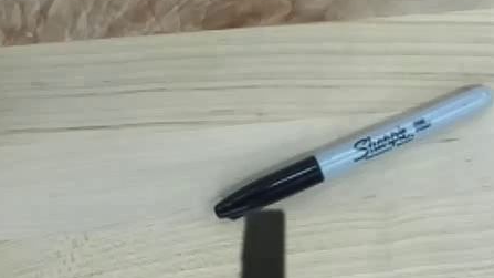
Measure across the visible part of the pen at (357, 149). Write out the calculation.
Physical span ≈ 13.7 cm
Opposite edges: (216, 212), (491, 91)
Apparent span = sqrt((491 - 216)^2 + (212 - 91)^2) = 300 px
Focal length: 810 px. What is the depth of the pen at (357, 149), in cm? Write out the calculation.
Depth = focal length * physical span / apparent span = 810 * 13.7 / 300 = 37.0 cm
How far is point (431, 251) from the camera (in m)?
0.389
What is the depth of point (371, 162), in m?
0.376
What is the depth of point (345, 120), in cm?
37.0
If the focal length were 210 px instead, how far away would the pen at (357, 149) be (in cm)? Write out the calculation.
Depth = focal length * physical span / apparent span = 210 * 13.7 / 300 = 9.6 cm
